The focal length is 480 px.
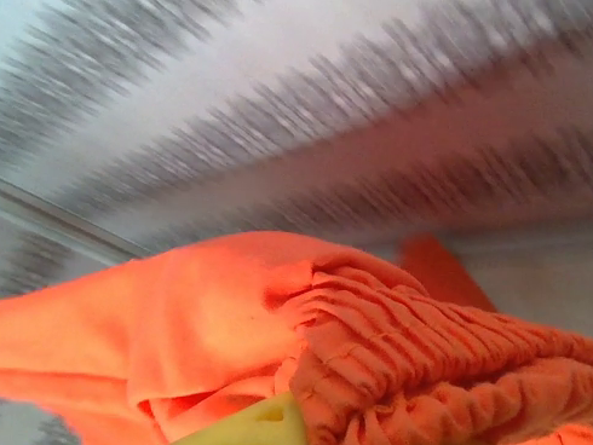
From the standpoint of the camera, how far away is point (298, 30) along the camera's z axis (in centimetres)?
30.8

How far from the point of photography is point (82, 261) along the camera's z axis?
747 mm

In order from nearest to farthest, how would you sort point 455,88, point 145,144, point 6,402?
point 455,88 → point 145,144 → point 6,402

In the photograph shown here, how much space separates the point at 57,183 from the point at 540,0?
58.3 cm

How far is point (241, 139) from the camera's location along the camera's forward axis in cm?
43.8

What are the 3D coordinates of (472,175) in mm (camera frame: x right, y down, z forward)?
(148, -39, 397)

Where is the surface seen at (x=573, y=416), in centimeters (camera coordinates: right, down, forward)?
(4.6, 3.2, 7.5)

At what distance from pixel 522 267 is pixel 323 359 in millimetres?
384

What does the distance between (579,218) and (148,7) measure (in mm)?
372

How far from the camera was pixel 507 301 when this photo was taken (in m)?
0.402

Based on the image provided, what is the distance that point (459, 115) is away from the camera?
338 millimetres

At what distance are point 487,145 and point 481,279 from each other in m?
0.134

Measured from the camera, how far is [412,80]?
12.63 inches

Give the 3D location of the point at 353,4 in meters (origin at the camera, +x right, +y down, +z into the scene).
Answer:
(0.034, -0.128, 0.280)

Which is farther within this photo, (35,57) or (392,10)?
(35,57)

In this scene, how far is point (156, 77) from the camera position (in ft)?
1.271

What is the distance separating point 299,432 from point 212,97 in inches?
13.91

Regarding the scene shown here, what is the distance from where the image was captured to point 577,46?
264 millimetres

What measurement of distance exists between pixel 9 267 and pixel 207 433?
2.350 ft

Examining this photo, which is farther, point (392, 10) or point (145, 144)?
point (145, 144)

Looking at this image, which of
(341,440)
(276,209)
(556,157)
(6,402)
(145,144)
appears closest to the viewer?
(341,440)

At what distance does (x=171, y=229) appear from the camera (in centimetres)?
68.3

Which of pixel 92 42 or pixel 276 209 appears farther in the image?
pixel 276 209
